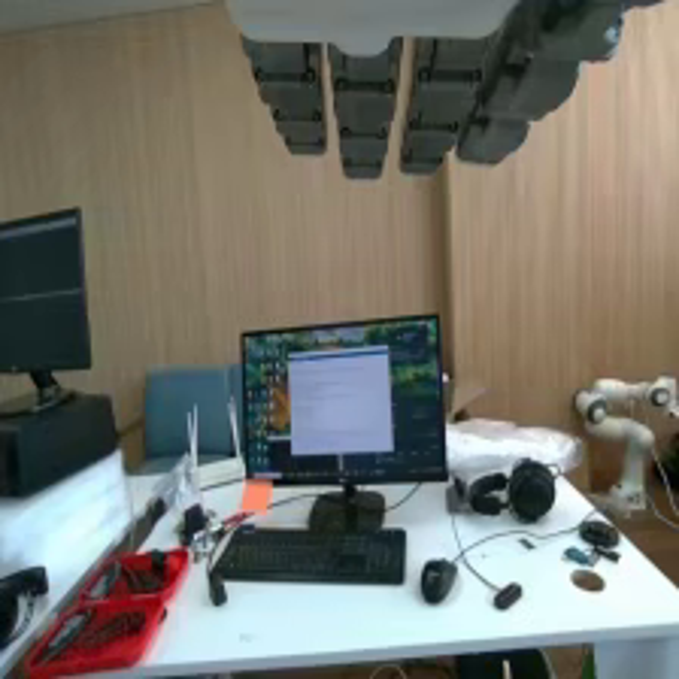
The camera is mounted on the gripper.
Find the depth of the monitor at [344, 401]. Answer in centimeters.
110.4 centimeters.
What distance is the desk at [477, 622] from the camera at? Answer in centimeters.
76.5 centimeters.
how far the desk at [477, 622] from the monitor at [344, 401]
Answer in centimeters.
50.0 centimeters.
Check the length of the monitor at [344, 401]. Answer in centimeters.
54.9 centimeters.
